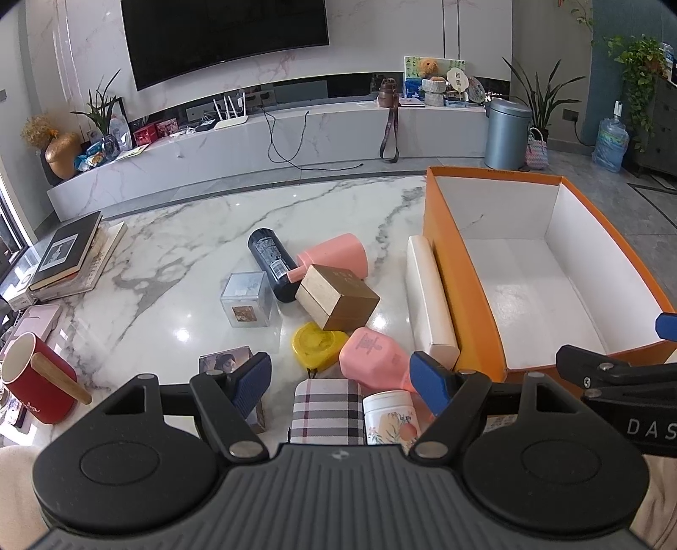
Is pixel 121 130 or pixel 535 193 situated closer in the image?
pixel 535 193

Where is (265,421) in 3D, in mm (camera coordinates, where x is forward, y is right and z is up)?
(264, -67, -127)

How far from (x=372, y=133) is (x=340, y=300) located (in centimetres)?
154.8

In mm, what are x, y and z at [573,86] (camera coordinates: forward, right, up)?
(1462, 1688, 1412)

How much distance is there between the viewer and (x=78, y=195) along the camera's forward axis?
1.625 metres

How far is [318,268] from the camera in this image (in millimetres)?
313

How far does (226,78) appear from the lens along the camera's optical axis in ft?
4.922

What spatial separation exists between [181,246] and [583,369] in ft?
1.800

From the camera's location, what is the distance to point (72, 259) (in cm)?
41.6

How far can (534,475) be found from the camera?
0.043m

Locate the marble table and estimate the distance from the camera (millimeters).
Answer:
[177,253], 474 millimeters

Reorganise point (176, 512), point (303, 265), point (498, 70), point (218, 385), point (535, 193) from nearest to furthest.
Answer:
1. point (176, 512)
2. point (218, 385)
3. point (303, 265)
4. point (535, 193)
5. point (498, 70)

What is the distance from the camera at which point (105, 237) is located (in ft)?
1.712

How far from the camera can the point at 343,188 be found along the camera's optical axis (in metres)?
0.580

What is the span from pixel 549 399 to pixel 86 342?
506 mm

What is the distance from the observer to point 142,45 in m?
1.178

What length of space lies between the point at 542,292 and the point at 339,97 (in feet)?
5.798

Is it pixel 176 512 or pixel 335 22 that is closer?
pixel 176 512
